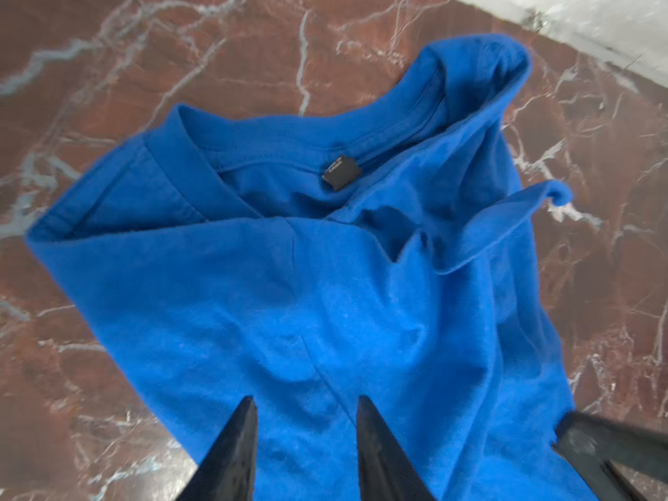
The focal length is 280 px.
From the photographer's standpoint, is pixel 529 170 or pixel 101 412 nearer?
pixel 101 412

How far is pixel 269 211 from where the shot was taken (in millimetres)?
128

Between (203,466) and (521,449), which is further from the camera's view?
(521,449)

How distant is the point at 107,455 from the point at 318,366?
0.317ft

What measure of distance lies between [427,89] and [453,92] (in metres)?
0.013

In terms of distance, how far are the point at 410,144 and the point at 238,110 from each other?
3.50 inches

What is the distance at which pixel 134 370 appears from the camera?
10.7 centimetres

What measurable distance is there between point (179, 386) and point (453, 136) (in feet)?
0.538

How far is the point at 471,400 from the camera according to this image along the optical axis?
146 millimetres

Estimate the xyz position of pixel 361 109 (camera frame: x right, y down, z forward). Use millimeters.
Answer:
(13, -67, 148)

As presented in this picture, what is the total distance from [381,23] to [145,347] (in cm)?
18.5

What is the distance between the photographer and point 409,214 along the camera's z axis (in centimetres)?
15.0

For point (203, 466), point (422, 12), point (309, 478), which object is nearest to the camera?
point (203, 466)

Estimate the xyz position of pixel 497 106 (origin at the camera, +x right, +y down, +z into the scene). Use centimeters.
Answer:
(8.1, -6.7, 15.2)

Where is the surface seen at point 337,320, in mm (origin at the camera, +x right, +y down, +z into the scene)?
(1, 31, 138)

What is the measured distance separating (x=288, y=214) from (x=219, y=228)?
0.033m

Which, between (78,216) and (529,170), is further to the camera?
(529,170)

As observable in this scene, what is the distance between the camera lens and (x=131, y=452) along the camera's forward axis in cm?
11.5

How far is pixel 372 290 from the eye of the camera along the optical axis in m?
0.139

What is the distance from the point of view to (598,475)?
0.145m

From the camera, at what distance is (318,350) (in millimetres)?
138

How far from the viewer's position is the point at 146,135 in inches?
4.01

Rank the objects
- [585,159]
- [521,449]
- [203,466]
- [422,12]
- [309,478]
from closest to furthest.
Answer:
[203,466] → [309,478] → [422,12] → [521,449] → [585,159]
